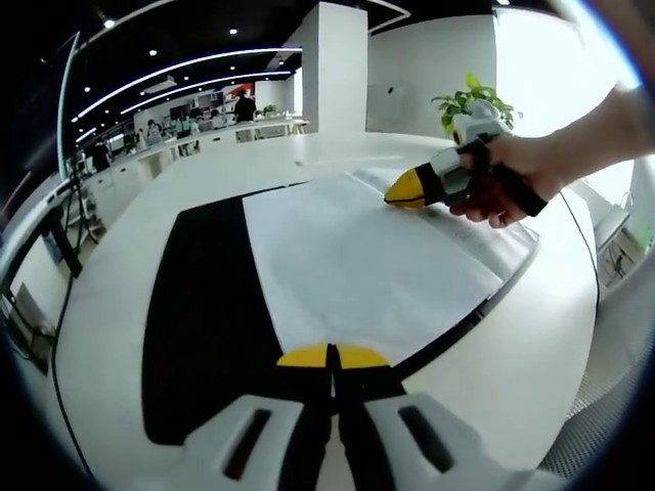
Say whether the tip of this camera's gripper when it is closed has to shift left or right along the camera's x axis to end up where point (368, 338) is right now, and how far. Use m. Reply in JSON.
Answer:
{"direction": "right", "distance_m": 0.021}

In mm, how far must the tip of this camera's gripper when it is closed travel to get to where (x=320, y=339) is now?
15

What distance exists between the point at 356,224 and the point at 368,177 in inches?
5.81

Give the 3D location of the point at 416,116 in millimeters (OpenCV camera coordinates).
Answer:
(1224, -1858, 2504)

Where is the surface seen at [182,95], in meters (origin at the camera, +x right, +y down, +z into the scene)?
(-4.262, -4.347, 3.959)

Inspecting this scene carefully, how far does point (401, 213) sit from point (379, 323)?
0.506 feet

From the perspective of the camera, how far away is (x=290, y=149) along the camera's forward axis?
2.032 ft

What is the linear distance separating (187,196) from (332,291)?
0.351 m

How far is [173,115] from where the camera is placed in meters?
3.518

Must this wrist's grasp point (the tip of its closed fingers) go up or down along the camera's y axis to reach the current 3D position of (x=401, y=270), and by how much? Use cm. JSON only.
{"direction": "up", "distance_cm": 3.8}

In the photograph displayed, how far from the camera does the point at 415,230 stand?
21.6 centimetres

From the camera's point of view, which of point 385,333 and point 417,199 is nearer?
point 385,333

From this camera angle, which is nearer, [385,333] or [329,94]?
[385,333]

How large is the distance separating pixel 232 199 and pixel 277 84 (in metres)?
7.270

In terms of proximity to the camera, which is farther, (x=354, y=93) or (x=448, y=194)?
(x=354, y=93)

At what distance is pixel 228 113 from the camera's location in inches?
138.10

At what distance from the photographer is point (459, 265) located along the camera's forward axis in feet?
0.560

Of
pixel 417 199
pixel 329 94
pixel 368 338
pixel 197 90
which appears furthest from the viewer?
pixel 197 90

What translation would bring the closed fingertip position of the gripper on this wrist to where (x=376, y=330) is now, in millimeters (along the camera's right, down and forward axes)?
(26, -4, 14)

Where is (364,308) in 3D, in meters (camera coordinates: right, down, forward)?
(0.024, 0.043, 0.145)

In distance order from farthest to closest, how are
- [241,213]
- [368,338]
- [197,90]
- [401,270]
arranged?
[197,90]
[241,213]
[401,270]
[368,338]

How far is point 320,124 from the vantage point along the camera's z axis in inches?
99.11

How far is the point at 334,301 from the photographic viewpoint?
15.1 centimetres

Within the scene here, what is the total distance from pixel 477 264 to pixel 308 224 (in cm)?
18.1

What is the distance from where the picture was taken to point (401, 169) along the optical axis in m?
0.450

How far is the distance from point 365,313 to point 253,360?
0.081 m

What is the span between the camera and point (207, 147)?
1805mm
